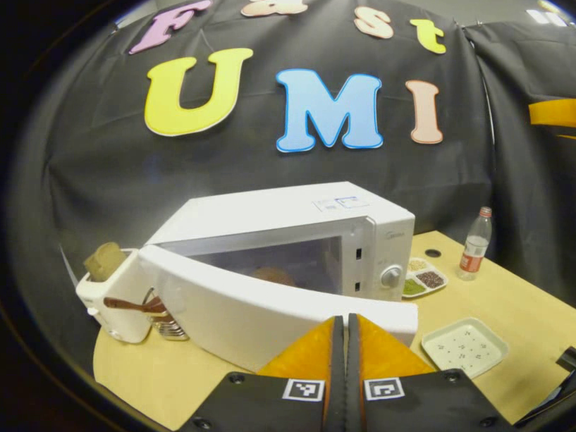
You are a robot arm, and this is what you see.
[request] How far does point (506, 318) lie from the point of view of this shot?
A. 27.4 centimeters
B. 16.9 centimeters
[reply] A. 27.4 centimeters
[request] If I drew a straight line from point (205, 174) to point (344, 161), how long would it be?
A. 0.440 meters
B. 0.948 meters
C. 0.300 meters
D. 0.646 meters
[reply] A. 0.440 meters
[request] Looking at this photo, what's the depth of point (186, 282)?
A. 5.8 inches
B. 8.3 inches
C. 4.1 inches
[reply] B. 8.3 inches
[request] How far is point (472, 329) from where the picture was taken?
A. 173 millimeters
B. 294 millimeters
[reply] B. 294 millimeters
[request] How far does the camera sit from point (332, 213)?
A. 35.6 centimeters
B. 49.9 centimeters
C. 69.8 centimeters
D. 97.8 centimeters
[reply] A. 35.6 centimeters
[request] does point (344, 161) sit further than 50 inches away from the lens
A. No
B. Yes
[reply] A. No
